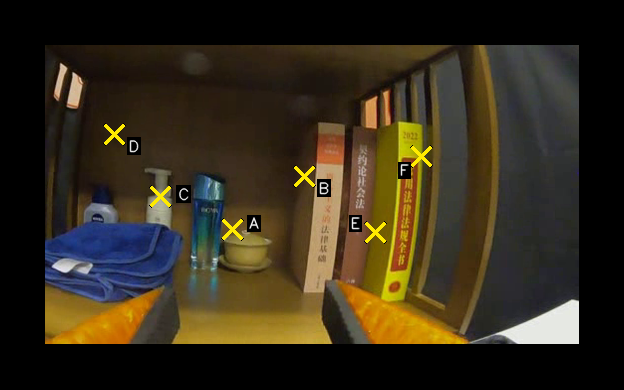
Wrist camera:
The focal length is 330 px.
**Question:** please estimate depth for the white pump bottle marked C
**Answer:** 55.4cm

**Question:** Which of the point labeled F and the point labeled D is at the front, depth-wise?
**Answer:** The point labeled F

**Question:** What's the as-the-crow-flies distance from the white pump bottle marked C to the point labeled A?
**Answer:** 16.3cm

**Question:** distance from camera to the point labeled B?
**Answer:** 55.7cm

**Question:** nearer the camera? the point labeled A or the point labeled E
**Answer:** The point labeled E

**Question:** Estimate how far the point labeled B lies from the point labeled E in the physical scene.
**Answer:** 16.3cm

